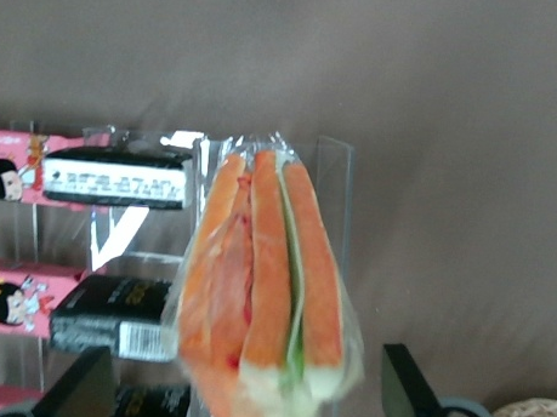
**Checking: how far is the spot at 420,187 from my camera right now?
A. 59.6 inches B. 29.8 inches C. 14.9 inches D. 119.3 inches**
C

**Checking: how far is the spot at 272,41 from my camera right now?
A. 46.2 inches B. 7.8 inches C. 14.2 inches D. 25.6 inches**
C

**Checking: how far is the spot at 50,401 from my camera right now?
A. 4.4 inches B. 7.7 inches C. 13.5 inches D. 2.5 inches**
A

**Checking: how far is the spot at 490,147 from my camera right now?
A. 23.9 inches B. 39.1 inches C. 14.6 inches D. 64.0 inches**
C

